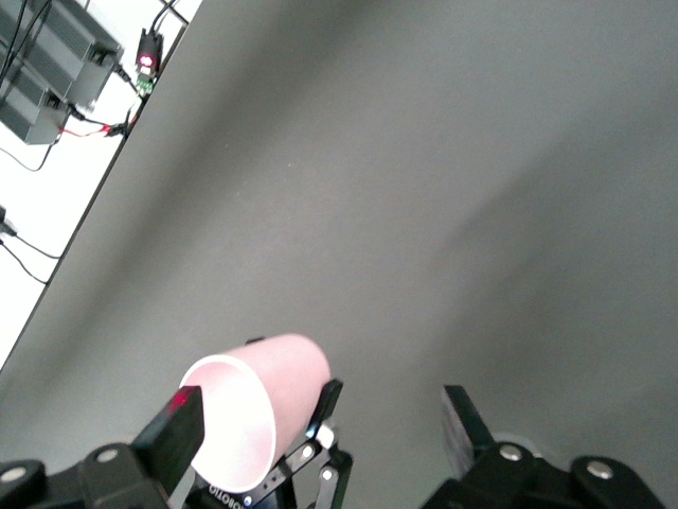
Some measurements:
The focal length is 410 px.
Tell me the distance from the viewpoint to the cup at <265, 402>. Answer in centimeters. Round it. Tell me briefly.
The camera is separated from the cup at <265, 402> by 24 cm.
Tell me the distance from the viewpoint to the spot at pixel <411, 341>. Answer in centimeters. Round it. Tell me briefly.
The camera is separated from the spot at pixel <411, 341> by 64 cm.
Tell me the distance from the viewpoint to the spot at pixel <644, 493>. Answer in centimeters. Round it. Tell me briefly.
The camera is separated from the spot at pixel <644, 493> by 9 cm.
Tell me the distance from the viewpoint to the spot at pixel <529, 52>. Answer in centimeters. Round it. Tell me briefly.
The camera is separated from the spot at pixel <529, 52> by 49 cm.
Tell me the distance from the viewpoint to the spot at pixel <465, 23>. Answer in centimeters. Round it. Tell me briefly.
The camera is separated from the spot at pixel <465, 23> by 50 cm.
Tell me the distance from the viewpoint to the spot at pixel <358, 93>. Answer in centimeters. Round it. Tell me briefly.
The camera is separated from the spot at pixel <358, 93> by 56 cm.
